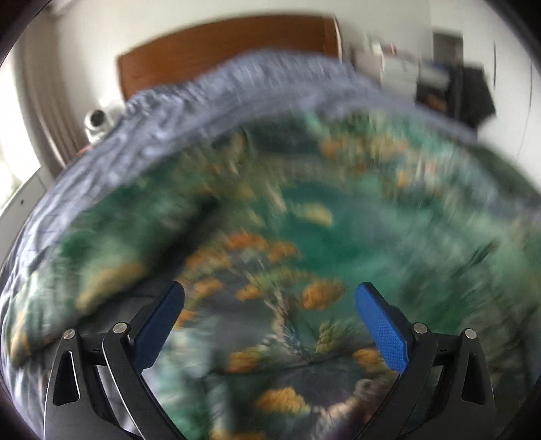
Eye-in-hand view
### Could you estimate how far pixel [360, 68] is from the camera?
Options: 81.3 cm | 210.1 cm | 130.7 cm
130.7 cm

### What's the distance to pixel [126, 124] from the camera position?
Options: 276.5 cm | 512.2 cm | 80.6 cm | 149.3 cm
80.6 cm

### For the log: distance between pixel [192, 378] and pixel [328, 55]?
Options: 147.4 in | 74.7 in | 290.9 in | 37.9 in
74.7 in

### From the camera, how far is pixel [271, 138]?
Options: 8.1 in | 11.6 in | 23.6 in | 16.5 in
11.6 in

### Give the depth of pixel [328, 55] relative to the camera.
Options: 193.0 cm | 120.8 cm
120.8 cm

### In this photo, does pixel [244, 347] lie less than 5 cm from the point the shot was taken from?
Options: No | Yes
No

